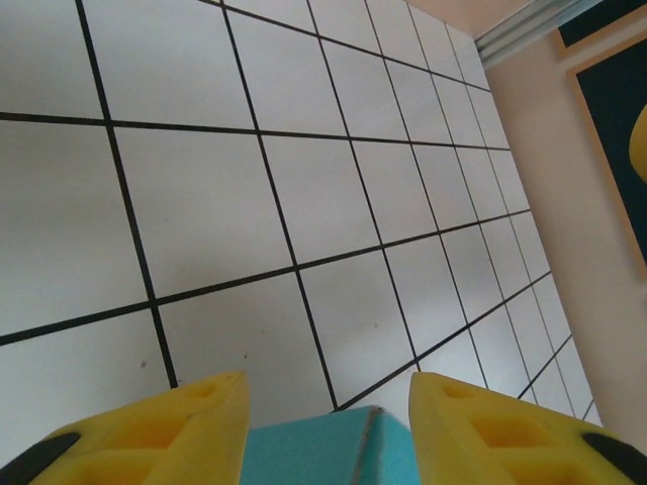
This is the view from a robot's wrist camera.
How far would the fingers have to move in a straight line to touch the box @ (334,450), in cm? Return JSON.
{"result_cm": 3}

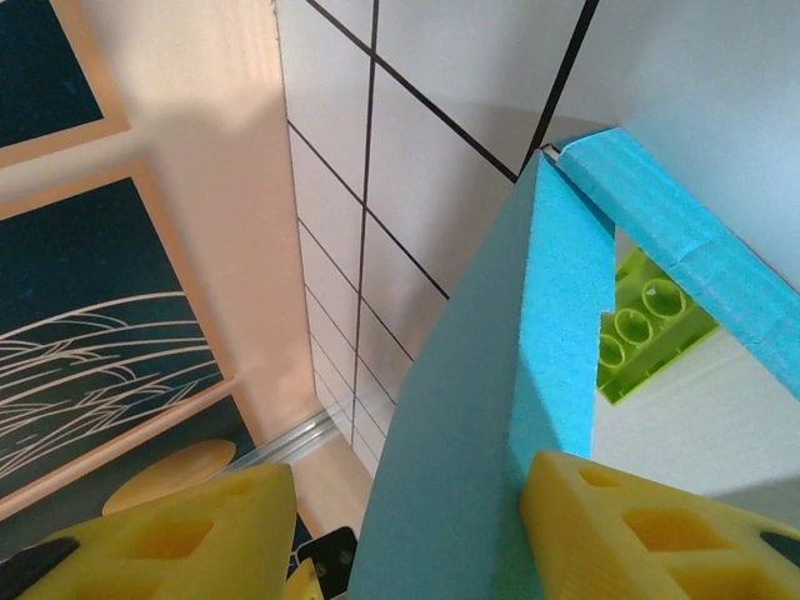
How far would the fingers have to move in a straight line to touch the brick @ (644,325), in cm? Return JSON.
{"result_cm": 10}

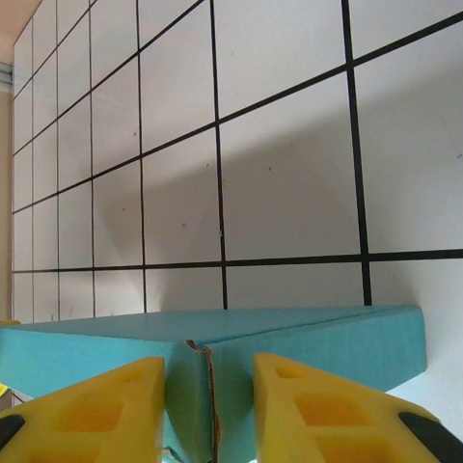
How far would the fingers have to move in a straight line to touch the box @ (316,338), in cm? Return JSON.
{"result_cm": 4}

